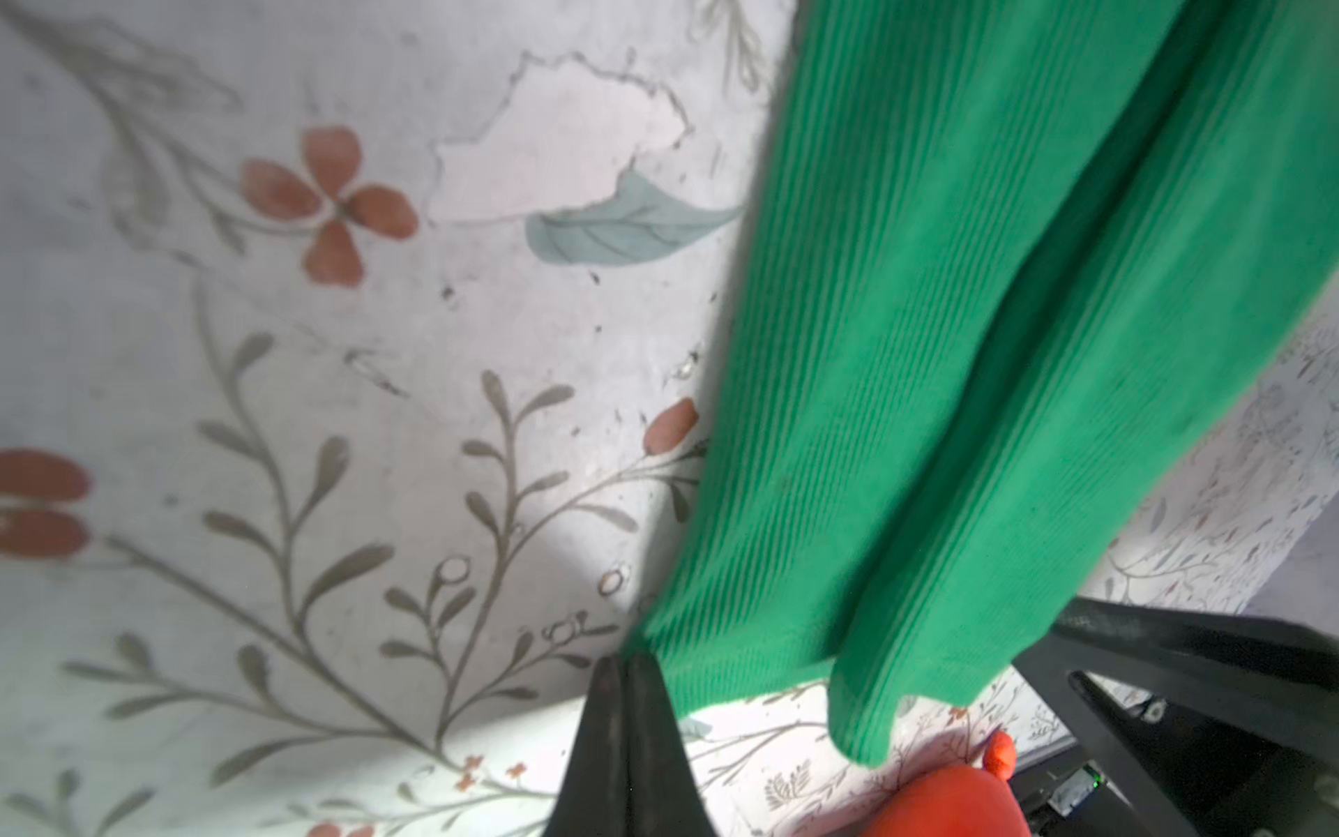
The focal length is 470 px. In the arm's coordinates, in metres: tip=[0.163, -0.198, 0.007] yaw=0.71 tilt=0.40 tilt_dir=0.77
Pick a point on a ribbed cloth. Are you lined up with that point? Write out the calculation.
Ribbed cloth: at (978, 363)
Where the gripper would land: (617, 663)
Gap right in the picture ~ 0.073 m
Gap up in the picture ~ 0.056 m
Picture right, in the arm's axes = (cos(yaw), sin(yaw)) = (cos(0.71), sin(0.71)) = (0.758, 0.652)
Picture up, in the arm's axes = (-sin(yaw), cos(yaw)) = (-0.652, 0.758)
Move = gap right * picture right + gap up * picture up = 0.073 * (0.758, 0.652) + 0.056 * (-0.652, 0.758) = (0.019, 0.090) m
Target = tip + move = (0.163, -0.198) + (0.019, 0.090) = (0.182, -0.108) m
Length of the move = sqrt(0.019**2 + 0.090**2) = 0.092 m
Lined up (within 0.02 m)? 0.092 >= 0.02, so no
